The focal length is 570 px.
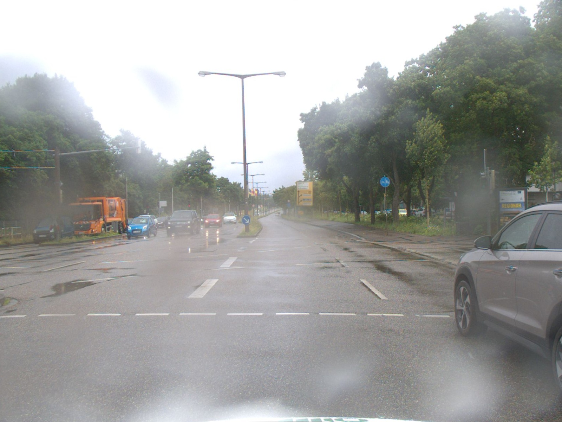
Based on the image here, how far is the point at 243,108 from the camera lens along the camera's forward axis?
36486 millimetres

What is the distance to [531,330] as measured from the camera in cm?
538

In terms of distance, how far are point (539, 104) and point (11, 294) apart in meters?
35.7

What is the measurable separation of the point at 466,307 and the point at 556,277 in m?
2.22

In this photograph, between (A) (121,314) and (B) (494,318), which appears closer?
(B) (494,318)

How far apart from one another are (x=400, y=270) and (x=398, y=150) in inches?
1109

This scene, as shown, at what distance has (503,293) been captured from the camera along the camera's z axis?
19.9 ft

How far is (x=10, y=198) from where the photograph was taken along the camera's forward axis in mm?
65797

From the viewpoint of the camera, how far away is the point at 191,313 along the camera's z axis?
8.43 metres

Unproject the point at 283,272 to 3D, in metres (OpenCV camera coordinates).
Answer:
(0.06, 1.42, 13.85)

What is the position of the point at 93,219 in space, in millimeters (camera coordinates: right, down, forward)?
(-15480, 713, 47253)

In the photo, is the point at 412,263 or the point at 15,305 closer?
the point at 15,305

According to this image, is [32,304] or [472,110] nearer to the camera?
[32,304]

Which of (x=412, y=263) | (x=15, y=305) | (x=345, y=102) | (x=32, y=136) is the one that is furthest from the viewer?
(x=32, y=136)

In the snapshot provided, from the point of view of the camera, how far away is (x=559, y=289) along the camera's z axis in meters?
4.88

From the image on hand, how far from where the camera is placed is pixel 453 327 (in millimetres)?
7579

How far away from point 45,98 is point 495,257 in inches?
3302

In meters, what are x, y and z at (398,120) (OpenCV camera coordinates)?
(8.39, -6.15, 40.17)

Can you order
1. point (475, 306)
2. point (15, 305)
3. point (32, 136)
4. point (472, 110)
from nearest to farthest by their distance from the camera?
point (475, 306) → point (15, 305) → point (472, 110) → point (32, 136)

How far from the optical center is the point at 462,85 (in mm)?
39001

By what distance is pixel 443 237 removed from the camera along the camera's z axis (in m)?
30.0

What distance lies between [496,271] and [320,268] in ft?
27.0

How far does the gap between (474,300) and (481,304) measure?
0.23 meters
